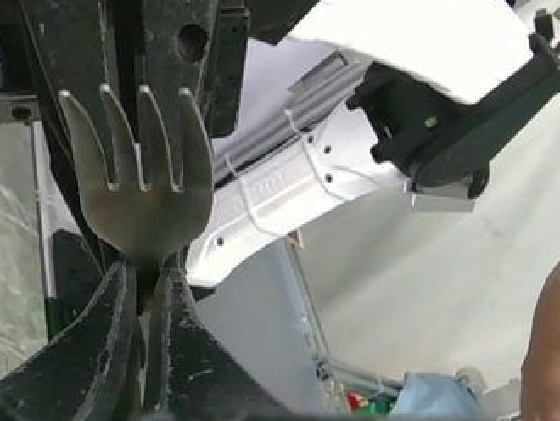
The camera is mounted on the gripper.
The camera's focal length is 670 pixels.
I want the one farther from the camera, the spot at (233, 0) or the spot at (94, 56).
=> That's the spot at (233, 0).
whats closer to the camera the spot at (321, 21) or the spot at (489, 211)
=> The spot at (321, 21).
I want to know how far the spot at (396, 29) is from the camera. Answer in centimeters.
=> Somewhere near 34.9 cm.
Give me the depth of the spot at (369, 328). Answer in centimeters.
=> That's 177.2 cm.
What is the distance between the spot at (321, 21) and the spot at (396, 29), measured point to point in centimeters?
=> About 5.4 cm, straight-line.
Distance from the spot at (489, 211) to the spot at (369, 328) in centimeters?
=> Roughly 46.1 cm.
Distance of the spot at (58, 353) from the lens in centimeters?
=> Maybe 8.9 cm.
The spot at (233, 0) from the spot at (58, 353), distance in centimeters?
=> I get 12.3 cm.
